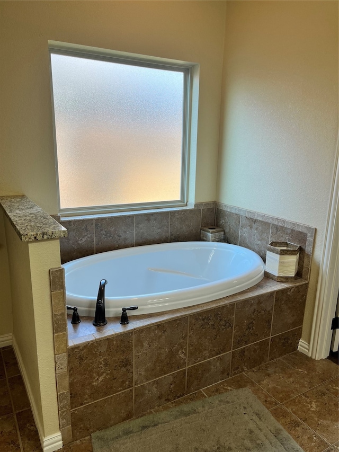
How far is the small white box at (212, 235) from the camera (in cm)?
297.9
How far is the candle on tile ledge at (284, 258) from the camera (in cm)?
230.5
